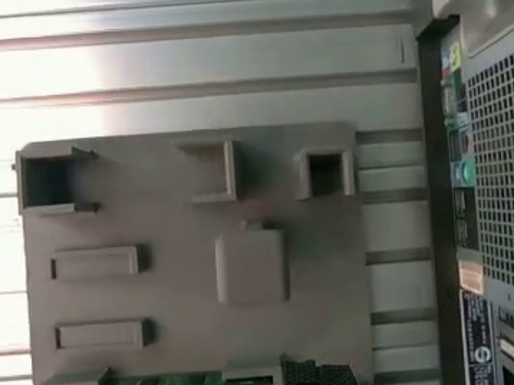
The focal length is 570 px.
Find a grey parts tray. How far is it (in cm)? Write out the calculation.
Position in the image: (170, 306)
Edge pixels: (28, 307), (369, 282)
Size in the image = √((369 − 28)² + (307 − 282)²) = 342 px
True size ≈ 21.8 cm
Depth = focal length × true size / size in the image = 570 × 21.8 / 342 = 36.3 cm
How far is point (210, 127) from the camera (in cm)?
37.4
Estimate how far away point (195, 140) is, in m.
0.329
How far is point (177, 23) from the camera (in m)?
0.377
